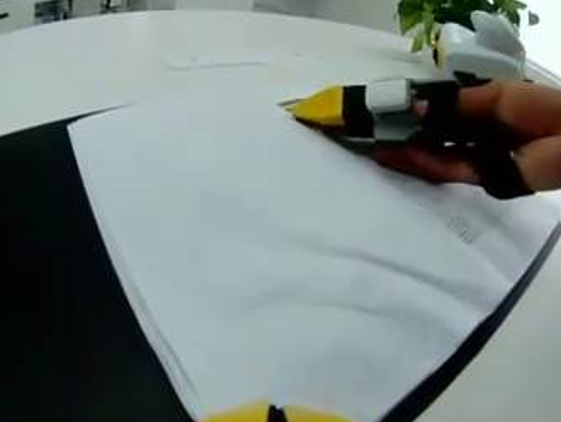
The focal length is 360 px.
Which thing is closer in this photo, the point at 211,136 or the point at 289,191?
the point at 289,191

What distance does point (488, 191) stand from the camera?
0.721ft

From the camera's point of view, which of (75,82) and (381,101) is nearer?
(381,101)

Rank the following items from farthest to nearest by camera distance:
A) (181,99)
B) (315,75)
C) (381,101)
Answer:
1. (315,75)
2. (181,99)
3. (381,101)

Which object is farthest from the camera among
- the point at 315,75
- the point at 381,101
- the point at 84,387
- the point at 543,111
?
the point at 315,75

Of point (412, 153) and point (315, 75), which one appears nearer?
point (412, 153)

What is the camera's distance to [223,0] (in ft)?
8.449

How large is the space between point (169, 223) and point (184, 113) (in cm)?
14.6

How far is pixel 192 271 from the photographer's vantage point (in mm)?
163

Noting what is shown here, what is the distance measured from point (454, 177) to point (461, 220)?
0.102ft

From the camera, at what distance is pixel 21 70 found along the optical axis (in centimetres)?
38.0

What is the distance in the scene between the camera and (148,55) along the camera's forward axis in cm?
45.5

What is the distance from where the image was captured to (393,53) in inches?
34.43

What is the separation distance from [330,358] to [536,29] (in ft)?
8.594

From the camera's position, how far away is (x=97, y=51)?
1.512 ft

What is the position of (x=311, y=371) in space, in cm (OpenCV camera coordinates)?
(1.3, 6.3, 13.1)

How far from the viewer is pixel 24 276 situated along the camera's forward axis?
14.0cm

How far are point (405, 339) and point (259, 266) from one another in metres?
0.078

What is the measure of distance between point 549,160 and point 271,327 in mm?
193

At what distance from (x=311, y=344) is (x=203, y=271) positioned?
2.40 inches

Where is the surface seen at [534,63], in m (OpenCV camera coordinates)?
(1.673, -1.014, 1.787)

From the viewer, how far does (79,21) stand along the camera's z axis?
27.40 inches

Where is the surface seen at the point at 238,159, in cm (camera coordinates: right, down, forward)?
(-2.9, -3.6, 24.7)
